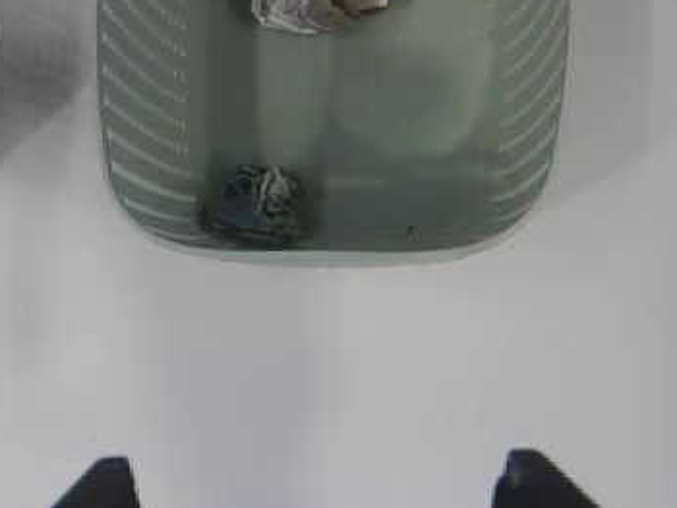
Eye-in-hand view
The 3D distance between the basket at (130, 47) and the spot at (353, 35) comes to 10.2 centimeters.
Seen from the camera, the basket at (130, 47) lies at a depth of 34.8 centimeters.
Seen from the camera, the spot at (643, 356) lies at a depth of 37.8 centimeters.
